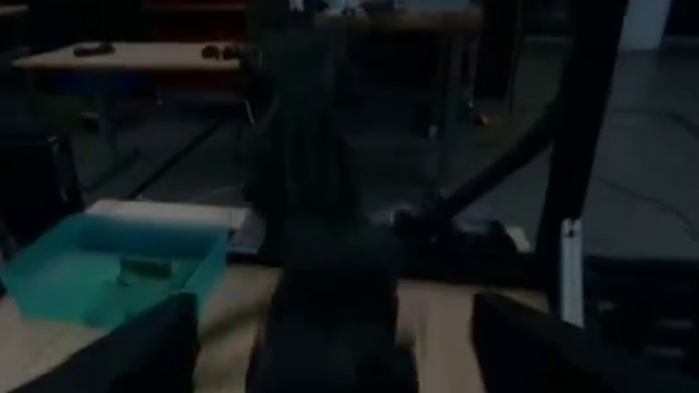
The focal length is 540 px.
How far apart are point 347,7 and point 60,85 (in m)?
2.116

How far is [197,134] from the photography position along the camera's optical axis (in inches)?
151.83

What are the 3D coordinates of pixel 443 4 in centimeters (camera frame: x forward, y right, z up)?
(257.2, 42.3, 88.3)

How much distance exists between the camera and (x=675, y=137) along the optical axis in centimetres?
414.0

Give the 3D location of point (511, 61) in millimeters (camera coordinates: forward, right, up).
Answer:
(4463, 1263, 1061)

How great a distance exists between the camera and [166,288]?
2.322 feet

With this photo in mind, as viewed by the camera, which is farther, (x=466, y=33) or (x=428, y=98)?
(x=428, y=98)

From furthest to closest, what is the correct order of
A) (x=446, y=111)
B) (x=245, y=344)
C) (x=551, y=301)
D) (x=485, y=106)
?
1. (x=485, y=106)
2. (x=446, y=111)
3. (x=551, y=301)
4. (x=245, y=344)

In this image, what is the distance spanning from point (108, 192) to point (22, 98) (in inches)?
50.42

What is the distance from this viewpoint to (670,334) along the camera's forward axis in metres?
0.739

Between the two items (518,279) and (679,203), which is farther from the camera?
(679,203)

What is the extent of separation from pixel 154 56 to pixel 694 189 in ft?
10.362

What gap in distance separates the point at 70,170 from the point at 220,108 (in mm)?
1991

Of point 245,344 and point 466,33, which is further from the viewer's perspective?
point 466,33

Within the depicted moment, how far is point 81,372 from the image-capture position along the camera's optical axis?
65mm

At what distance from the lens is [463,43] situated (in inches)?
105.34

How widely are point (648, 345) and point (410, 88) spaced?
264.9 cm

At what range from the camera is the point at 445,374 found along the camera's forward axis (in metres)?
0.589

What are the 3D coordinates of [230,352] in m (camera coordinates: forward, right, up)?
(0.606, -0.139, -0.183)

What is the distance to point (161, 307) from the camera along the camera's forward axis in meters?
0.091

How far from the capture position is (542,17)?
16.144ft

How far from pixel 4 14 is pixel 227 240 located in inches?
140.38

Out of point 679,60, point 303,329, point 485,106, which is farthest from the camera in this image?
point 679,60
